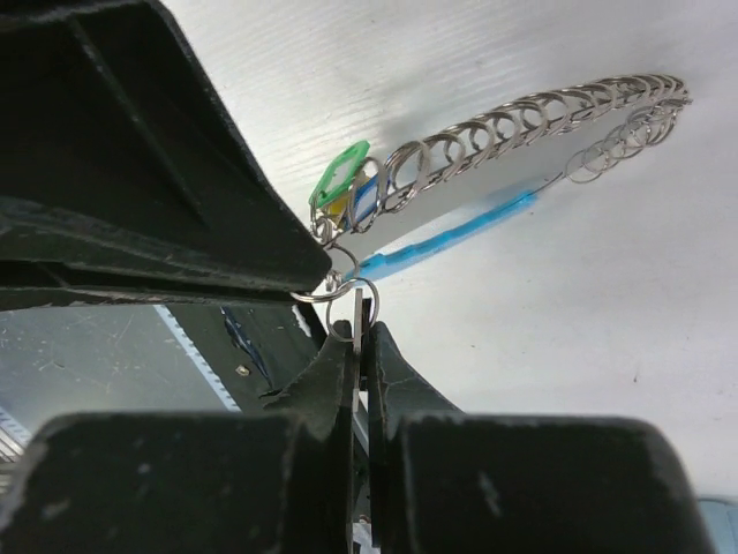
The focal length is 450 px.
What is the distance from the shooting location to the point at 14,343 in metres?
0.46

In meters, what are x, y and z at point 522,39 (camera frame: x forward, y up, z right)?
(0.208, 0.111, 0.072)

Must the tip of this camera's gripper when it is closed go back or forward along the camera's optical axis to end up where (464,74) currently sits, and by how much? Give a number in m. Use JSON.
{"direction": "forward", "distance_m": 0.072}

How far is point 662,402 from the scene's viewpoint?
305 mm

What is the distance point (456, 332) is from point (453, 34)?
186mm

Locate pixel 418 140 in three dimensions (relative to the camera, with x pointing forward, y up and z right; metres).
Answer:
(0.246, 0.075, 0.027)

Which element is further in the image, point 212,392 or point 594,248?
point 212,392

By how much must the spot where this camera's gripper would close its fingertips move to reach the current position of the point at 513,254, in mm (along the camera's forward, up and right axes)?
(121, 31, 89)

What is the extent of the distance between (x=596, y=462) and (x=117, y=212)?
8.7 cm

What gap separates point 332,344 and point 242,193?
4.5 centimetres

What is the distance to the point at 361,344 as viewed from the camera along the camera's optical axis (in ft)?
0.40

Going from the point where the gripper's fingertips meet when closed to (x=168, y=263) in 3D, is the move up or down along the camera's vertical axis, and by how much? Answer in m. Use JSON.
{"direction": "up", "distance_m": 0.020}

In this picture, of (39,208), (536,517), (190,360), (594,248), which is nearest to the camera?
(536,517)

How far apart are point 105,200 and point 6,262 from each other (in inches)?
1.10

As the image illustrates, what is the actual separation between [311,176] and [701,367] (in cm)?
27.3

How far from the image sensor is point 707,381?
0.29 meters

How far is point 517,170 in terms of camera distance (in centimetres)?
23.1

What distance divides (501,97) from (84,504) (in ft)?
0.78

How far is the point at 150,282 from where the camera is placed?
0.351ft

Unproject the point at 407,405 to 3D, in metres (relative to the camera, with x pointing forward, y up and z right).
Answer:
(0.080, -0.023, 0.007)

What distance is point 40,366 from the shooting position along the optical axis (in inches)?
18.45

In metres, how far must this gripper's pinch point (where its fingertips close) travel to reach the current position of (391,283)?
0.16

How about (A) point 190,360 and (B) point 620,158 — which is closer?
(B) point 620,158

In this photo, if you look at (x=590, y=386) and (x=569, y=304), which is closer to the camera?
(x=569, y=304)

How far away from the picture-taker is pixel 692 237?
0.784 feet

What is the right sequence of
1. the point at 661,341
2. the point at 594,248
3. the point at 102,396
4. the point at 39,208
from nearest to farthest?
the point at 39,208, the point at 594,248, the point at 661,341, the point at 102,396

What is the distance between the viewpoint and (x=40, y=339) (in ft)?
1.45
